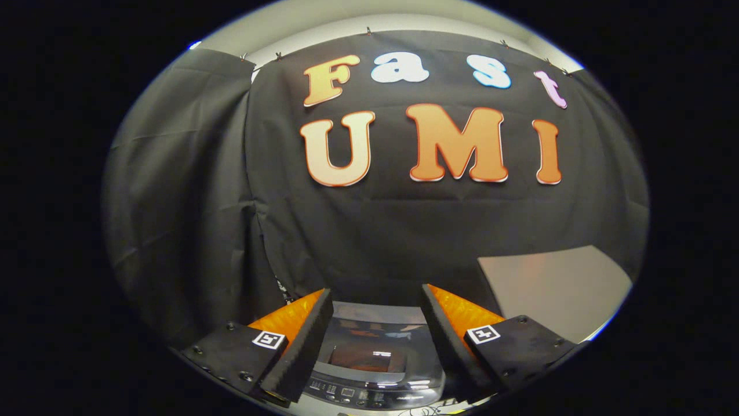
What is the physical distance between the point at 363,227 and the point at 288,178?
1.403 ft

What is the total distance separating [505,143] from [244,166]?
1094 mm

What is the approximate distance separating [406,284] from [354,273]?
25.2 centimetres

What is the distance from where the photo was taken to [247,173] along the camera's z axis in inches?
28.70

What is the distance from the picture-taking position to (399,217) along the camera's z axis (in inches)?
28.67

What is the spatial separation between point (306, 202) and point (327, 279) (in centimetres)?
47.0

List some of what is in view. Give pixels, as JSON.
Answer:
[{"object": "black cloth wall", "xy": [190, 219]}, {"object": "washing machine", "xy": [372, 361]}, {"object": "grey tabletop", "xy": [555, 288]}, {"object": "control panel", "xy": [357, 394]}]

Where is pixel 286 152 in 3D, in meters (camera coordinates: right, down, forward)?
(-0.379, -0.292, 0.771)

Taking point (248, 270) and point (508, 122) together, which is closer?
point (508, 122)

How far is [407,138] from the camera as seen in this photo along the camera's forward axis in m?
0.632

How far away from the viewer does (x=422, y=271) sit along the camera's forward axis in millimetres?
758

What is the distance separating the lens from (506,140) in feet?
1.745

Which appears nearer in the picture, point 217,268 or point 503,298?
point 503,298

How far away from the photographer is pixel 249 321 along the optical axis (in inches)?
24.97

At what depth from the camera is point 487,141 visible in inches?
21.72

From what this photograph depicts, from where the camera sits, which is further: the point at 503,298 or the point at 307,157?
the point at 307,157

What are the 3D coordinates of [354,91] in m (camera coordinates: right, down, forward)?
(-0.066, -0.552, 0.642)

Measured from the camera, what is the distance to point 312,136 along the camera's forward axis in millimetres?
722
